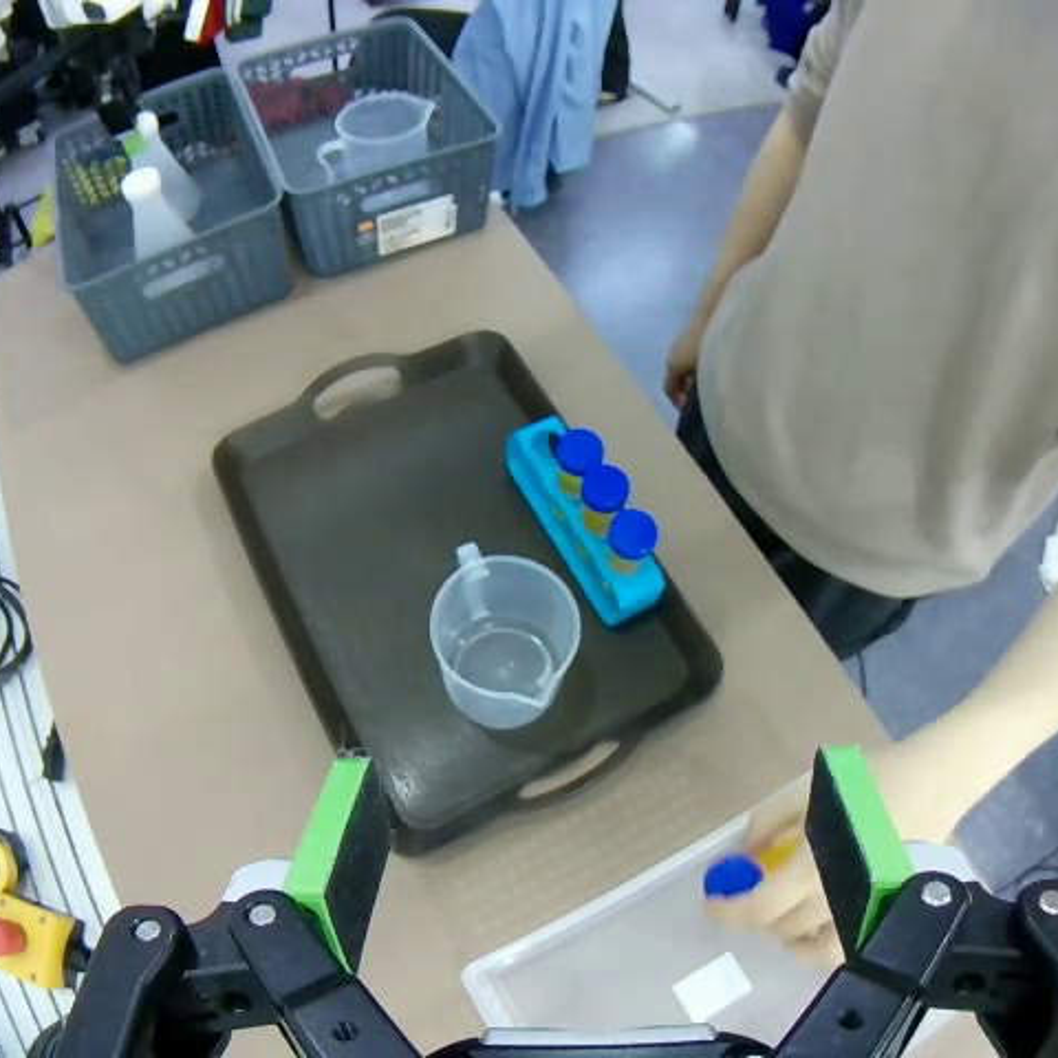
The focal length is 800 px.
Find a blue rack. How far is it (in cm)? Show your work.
Position in the image: (620, 596)
Opposite edges: (525, 428), (643, 611)
Apparent span = sqrt((643 - 525)**2 + (611 - 428)**2) = 218 px
Actual span ~ 17.4 cm
Depth = focal length * actual span / apparent span = 800 * 17.4 / 218 = 63.9 cm
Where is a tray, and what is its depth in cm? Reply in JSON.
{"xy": [355, 497], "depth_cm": 65.6}
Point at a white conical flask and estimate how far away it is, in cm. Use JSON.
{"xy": [159, 230], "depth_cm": 66.6}
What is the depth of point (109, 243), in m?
0.76
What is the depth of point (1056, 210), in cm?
36.3
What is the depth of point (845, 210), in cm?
49.7
